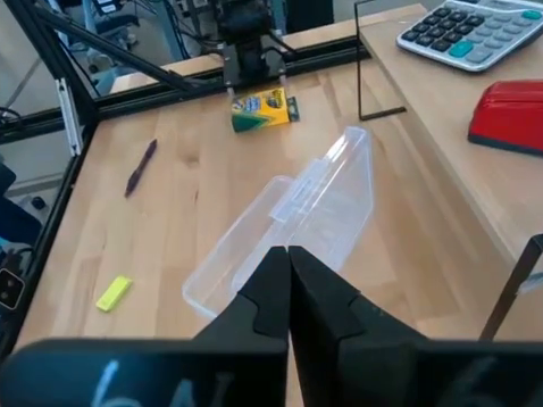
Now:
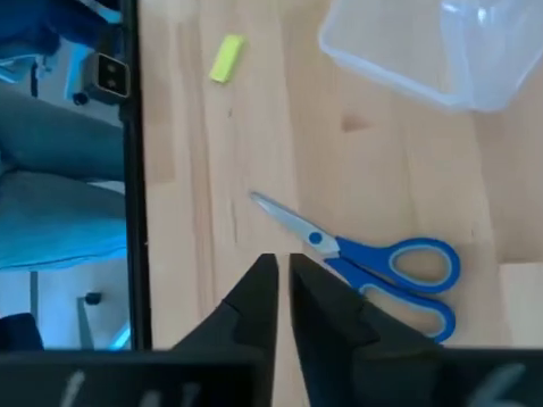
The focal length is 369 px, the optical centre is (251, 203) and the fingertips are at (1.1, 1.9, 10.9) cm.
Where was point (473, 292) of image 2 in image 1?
out of view
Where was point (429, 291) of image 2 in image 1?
out of view
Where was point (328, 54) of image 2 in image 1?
[188, 302]
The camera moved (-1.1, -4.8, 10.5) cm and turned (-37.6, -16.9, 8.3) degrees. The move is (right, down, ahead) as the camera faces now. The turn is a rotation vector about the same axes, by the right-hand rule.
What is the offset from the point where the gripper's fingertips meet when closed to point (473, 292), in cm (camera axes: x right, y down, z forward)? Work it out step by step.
Match in image 1: out of view, so can't triangulate
Depth ≈ 25.9 cm
Right of the camera ≈ 15.8 cm
Down from the camera ≈ 6.3 cm
From the fingertips = (right, down, depth) − fingertips = (15.8, 6.3, 25.9) − (1.1, 1.9, 10.9) = (14.7, 4.4, 15.0) cm
Would closing now pinch that exact spot? no
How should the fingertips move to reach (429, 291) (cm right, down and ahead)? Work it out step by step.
Match in image 1: out of view, so can't triangulate
Depth ≈ 26.8 cm
Right of the camera ≈ 13.1 cm
Down from the camera ≈ 6.4 cm
From the fingertips = (right, down, depth) − fingertips = (13.1, 6.4, 26.8) − (1.1, 1.9, 10.9) = (12.0, 4.5, 15.9) cm
Would closing now pinch that exact spot? no
